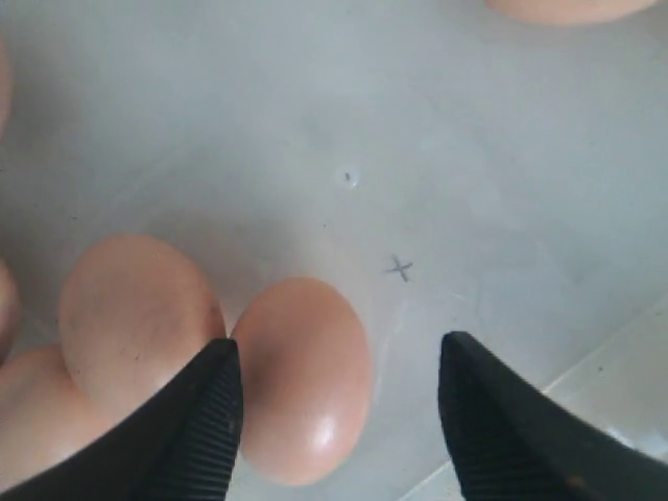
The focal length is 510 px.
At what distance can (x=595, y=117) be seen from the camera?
0.156 metres

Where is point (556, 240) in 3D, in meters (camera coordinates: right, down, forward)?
(0.072, 0.003, 0.165)

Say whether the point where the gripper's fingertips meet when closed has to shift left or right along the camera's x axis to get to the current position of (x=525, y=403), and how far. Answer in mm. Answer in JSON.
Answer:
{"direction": "right", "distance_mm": 30}

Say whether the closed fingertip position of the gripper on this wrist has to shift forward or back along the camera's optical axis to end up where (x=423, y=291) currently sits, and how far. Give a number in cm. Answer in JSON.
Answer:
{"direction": "forward", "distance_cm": 5.2}

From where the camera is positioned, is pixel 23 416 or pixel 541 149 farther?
pixel 541 149

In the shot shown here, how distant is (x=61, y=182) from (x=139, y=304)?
2.68 inches

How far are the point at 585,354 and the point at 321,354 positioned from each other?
0.328ft

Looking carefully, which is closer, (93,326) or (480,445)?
(480,445)

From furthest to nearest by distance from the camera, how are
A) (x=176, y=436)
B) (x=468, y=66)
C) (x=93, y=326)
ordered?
(x=468, y=66) → (x=93, y=326) → (x=176, y=436)

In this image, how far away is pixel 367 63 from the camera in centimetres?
15.6

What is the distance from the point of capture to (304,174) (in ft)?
0.541

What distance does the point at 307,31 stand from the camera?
0.155 meters

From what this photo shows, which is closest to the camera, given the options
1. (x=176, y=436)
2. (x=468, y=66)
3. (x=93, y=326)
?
(x=176, y=436)

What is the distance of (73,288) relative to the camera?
13.6cm

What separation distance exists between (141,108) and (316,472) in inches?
4.66

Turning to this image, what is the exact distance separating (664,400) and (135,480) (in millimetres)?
179

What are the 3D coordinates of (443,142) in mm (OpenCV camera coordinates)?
(34, -27, 160)

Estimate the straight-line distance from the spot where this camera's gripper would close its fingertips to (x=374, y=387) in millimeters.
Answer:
66

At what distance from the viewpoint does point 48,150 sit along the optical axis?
168mm

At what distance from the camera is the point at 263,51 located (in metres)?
0.157

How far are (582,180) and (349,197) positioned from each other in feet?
0.238

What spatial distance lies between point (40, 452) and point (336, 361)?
0.275ft

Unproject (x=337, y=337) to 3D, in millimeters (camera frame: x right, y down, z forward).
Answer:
(1, 27, 130)

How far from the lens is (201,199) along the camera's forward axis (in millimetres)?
169

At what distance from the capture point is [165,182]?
168mm

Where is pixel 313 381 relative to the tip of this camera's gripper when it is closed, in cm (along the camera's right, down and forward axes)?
(-0.6, 0.2, 0.3)
